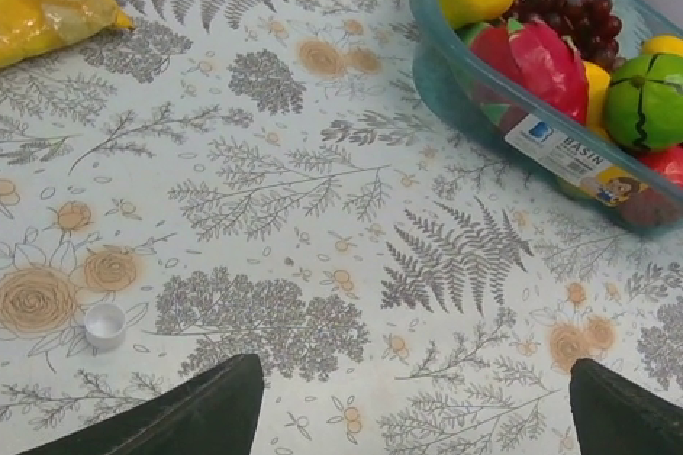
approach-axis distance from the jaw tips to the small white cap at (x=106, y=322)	10.5 cm
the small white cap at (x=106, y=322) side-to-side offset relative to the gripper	16.9 cm to the left
